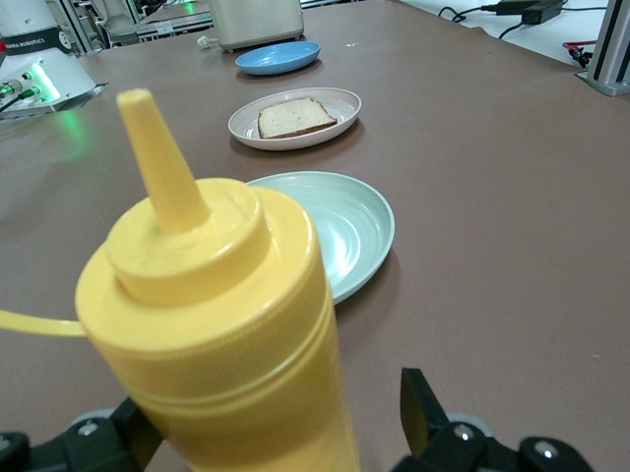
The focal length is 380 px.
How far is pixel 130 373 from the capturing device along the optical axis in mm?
80

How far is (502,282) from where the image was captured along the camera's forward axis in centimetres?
28.4

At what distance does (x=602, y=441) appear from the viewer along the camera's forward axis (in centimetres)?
19.3

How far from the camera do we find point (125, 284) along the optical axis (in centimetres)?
8.2

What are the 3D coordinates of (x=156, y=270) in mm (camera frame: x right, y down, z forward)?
(-33, 7, 77)

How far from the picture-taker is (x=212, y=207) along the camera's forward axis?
9.0cm

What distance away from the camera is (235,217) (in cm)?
8.7

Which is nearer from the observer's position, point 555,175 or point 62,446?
point 62,446

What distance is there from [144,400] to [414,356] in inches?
7.64

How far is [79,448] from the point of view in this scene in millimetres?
98

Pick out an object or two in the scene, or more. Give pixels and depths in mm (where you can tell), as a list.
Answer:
- blue plate (279,56)
- mint-green plate (349,226): 353 mm
- beige plate (340,123): 540 mm
- upright yellow squeeze bottle (217,334): 76 mm

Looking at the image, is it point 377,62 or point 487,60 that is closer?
point 487,60

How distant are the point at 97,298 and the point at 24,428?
0.810 feet

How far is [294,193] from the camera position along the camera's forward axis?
0.402 metres

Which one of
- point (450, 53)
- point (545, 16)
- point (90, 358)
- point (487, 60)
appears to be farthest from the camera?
point (545, 16)

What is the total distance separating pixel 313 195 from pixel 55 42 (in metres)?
0.829

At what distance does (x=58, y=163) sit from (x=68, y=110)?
327mm

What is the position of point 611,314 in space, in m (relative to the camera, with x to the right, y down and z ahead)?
(0.194, 0.051, 0.249)
